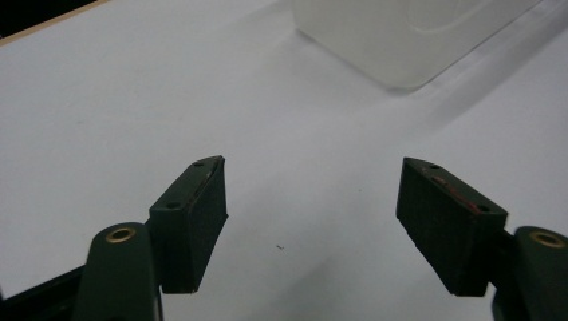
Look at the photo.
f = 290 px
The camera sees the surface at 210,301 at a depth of 13.9 cm.
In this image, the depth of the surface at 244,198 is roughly 16.9 cm.
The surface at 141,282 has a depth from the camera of 5.3 cm.
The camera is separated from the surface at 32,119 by 22.8 cm.
